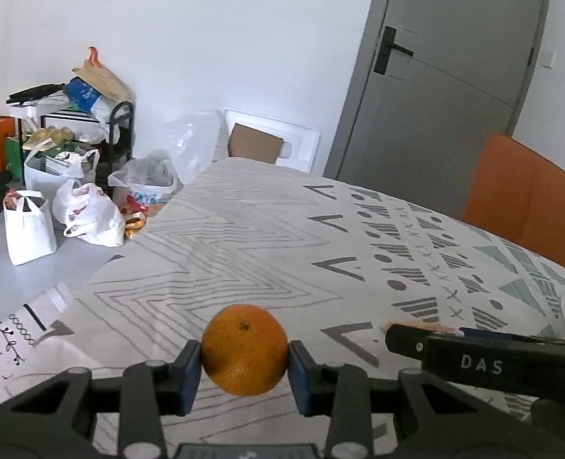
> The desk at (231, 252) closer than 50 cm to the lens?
Yes.
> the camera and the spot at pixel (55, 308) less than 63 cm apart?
Yes.
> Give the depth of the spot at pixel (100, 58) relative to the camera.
Looks like 152.3 cm.
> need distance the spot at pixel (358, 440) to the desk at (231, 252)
I'd say 23.7 cm.
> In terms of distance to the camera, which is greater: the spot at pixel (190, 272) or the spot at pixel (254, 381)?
That's the spot at pixel (190, 272).
